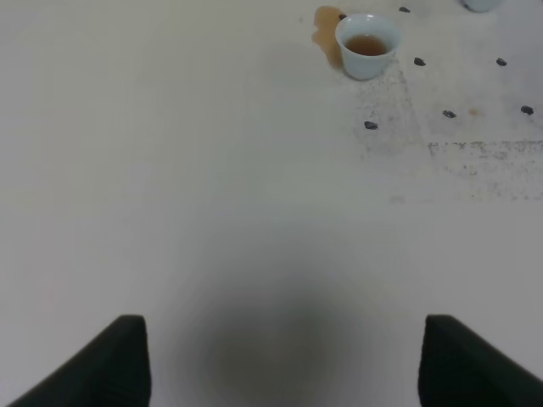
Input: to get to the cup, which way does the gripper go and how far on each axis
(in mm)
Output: 82 mm right, 27 mm up, 389 mm forward
